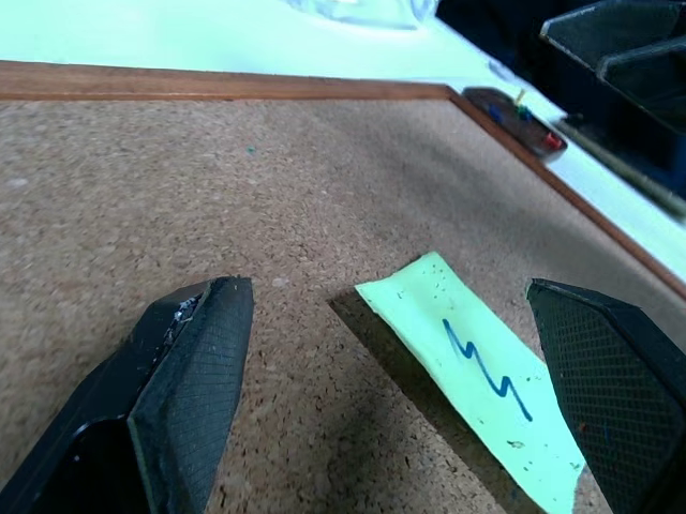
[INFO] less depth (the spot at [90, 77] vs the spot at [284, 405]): the spot at [284, 405]
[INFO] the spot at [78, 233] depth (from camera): 10.7 cm
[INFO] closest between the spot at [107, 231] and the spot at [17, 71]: the spot at [107, 231]
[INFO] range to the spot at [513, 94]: 49.2 cm
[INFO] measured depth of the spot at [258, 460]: 8.9 cm
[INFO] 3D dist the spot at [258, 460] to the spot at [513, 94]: 51.5 cm
